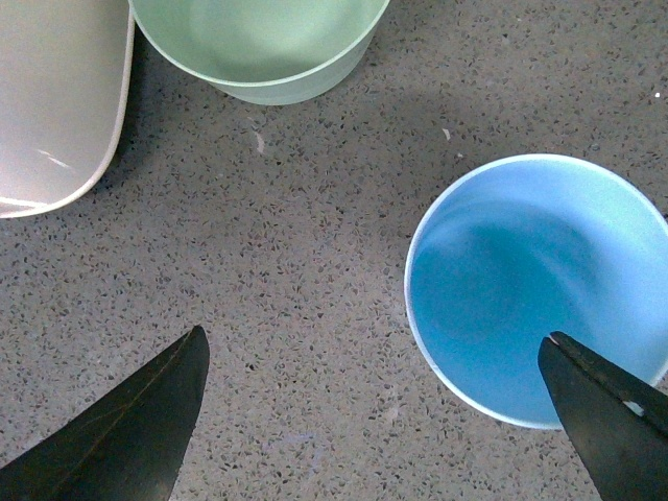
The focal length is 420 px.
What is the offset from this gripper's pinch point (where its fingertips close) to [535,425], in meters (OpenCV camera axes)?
(0.044, 0.022, 0.005)

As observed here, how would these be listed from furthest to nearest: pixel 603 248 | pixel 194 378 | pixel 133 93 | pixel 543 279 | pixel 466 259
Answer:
pixel 133 93, pixel 466 259, pixel 543 279, pixel 603 248, pixel 194 378

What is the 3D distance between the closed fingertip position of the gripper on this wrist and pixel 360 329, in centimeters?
9.9

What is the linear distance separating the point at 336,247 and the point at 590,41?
0.17 metres

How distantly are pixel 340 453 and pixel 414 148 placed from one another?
151 millimetres

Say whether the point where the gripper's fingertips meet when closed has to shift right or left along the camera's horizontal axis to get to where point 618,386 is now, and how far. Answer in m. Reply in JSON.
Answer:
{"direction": "right", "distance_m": 0.045}

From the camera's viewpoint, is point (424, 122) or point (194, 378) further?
point (424, 122)

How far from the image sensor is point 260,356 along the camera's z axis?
201mm

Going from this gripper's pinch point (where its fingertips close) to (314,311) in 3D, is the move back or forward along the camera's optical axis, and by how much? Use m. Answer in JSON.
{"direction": "forward", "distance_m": 0.100}

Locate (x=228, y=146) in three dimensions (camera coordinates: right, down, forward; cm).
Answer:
(-5.4, -5.6, 21.3)

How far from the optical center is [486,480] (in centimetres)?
18.9

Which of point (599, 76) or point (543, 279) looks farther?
point (599, 76)

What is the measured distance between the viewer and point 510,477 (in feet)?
0.62

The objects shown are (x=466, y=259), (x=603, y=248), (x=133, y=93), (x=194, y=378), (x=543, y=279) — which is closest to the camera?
(x=194, y=378)

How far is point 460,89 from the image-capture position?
0.688 feet

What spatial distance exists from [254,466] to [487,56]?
0.23m

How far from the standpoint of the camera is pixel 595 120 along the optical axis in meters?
0.20

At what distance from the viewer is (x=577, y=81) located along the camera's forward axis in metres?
0.21

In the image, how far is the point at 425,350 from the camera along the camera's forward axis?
0.11 metres

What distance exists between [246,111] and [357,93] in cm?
5.7

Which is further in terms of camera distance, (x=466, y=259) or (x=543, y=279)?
(x=466, y=259)

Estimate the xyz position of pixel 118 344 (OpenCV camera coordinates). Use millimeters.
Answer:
(-107, 44, 205)

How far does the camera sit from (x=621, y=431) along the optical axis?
3.00 inches

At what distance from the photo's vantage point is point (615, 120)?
0.20 meters

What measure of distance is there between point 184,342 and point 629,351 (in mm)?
122

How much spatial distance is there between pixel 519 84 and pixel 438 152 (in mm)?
55

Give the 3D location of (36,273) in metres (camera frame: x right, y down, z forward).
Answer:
(-0.153, 0.009, 0.212)
